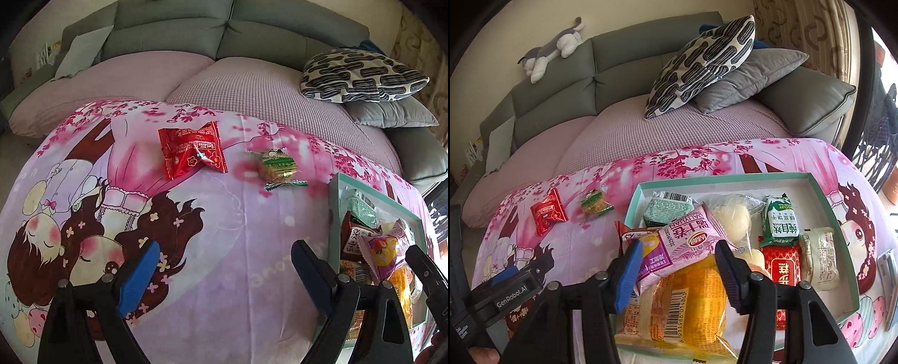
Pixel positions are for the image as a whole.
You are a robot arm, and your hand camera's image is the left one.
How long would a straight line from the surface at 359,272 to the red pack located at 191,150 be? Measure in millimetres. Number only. 237
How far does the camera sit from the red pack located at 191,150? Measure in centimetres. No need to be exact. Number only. 20
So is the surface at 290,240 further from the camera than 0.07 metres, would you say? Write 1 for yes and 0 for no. 1
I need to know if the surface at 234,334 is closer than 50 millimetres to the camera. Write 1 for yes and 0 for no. 0
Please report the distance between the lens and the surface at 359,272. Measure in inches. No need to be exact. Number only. 5
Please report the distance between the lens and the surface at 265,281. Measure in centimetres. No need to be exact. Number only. 15
